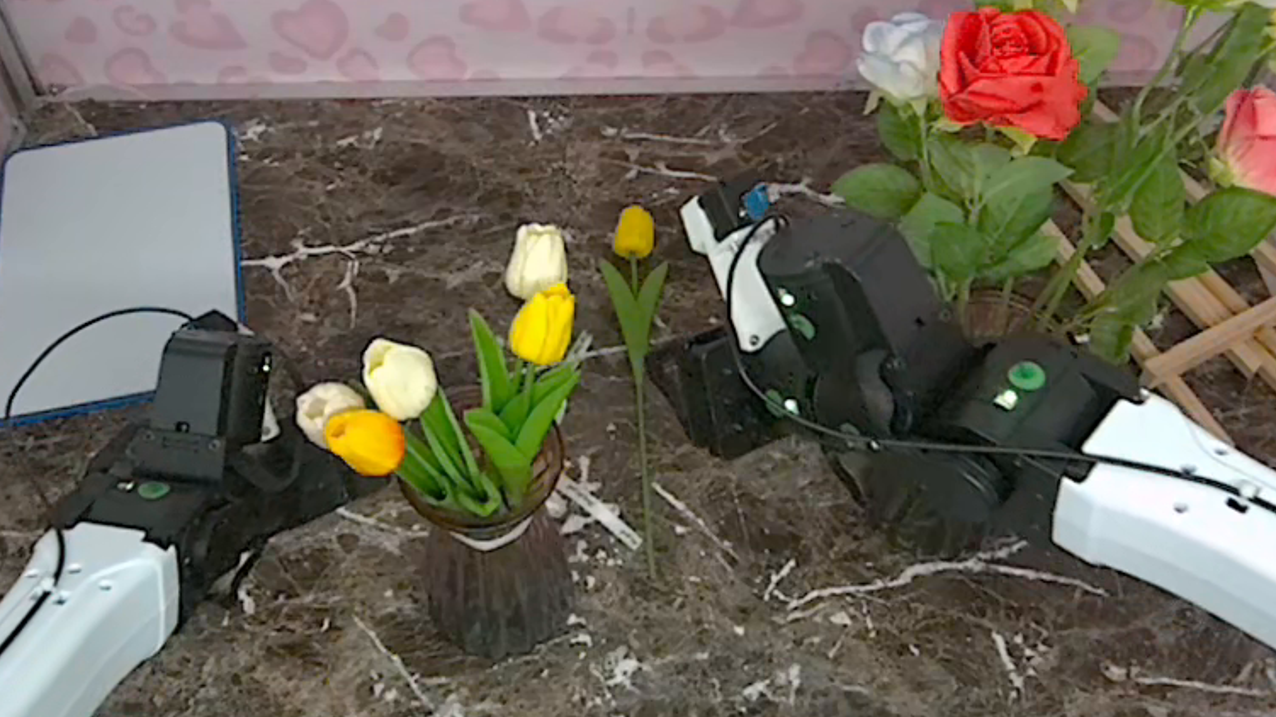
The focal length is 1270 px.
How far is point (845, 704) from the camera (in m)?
0.862
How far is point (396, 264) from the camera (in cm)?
110.4
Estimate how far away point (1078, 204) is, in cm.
75.0
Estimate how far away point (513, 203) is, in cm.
114.5
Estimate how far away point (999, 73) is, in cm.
67.4
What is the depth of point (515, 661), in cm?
88.0
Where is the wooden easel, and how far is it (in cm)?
(1234, 316), 102.2 cm
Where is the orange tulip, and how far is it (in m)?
(362, 440), 0.649 m
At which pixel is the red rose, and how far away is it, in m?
(1015, 70), 0.673 m
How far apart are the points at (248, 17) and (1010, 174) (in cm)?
75.0
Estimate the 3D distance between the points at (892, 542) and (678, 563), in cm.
15.6
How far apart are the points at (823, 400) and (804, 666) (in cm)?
33.5
